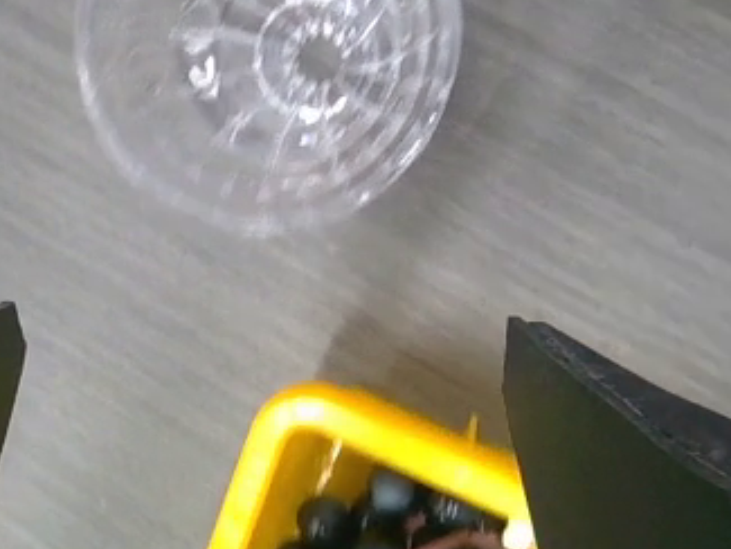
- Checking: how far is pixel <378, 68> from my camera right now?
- around 0.271 m
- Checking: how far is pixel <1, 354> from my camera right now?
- around 0.138 m
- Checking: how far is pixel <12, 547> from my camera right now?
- around 0.361 m
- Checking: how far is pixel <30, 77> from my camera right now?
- around 0.328 m
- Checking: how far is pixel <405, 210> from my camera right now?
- around 0.313 m
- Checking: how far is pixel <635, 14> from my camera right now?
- around 0.291 m
